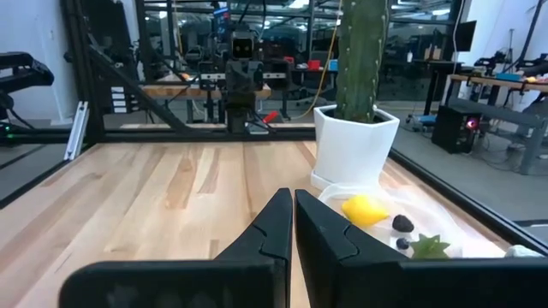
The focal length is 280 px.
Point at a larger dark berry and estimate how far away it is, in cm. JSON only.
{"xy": [402, 225], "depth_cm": 38.4}
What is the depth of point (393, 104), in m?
4.777
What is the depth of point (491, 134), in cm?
356.1
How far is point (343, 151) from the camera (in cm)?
45.3
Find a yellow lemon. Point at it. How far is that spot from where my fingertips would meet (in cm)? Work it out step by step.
Where the fingertips would meet: at (299, 201), depth ~ 10.9 cm
Yellow lemon: at (364, 210), depth ~ 39.6 cm
Ahead = object depth - fingertip depth = 39.6 - 10.9 = 28.7 cm
Right of the fingertips ~ 12.0 cm
Down from the fingertips ~ 6.2 cm
Straight-line distance = sqrt(ahead**2 + right**2 + down**2) = sqrt(28.7**2 + 12.0**2 + 6.2**2) = 31.7 cm
